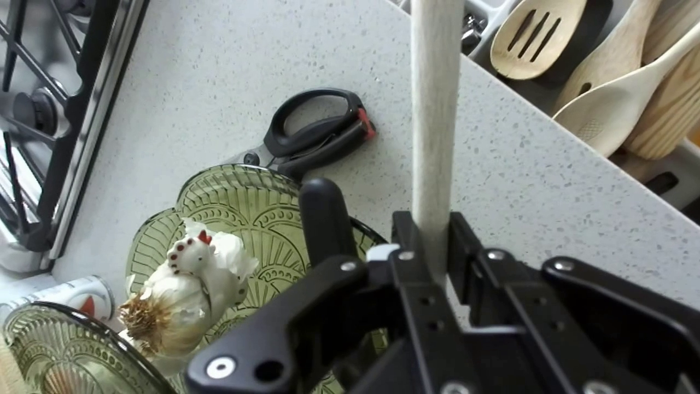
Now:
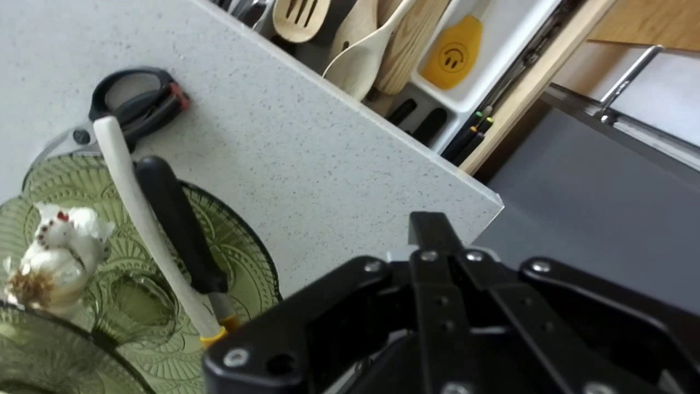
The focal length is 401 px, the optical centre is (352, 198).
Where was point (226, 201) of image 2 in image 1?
hidden
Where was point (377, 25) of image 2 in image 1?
[642, 62]
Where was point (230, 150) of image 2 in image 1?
[409, 199]
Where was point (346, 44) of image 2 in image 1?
[588, 85]
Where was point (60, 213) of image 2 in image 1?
[203, 233]
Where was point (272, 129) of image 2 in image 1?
[472, 180]
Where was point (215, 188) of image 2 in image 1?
hidden
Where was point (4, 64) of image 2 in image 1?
[204, 82]
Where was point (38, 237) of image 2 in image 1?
[170, 257]
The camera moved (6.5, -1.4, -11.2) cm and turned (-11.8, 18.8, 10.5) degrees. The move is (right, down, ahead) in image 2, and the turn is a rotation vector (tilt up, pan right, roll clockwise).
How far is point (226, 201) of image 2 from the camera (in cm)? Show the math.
In image 1: hidden, so can't triangulate
Depth by eye ≈ 47.5 cm
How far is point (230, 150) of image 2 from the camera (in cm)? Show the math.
In image 1: (409, 199)
Lens distortion: small
Without the rotation = (409, 199) rotated by (11.8, -18.8, -10.5) degrees = (268, 116)
Disparity in x = 268 − 230 = 38 px
Pixels from centre = 268 − 352 = -84 px
Depth = (focal length × move right − pixels from centre × move ahead) ÷ disparity = (401 × 6.5 − (-84) × (-11.2)) ÷ 38 = (2606.5 − 940.8) ÷ 38 = 1665.7 ÷ 38 = 43.8 cm
